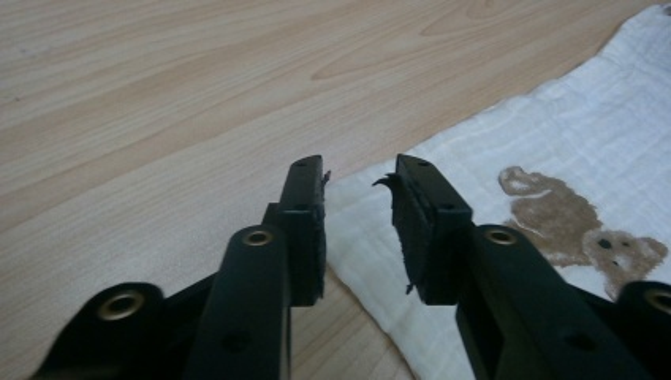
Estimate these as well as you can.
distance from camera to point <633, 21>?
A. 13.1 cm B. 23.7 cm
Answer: B. 23.7 cm
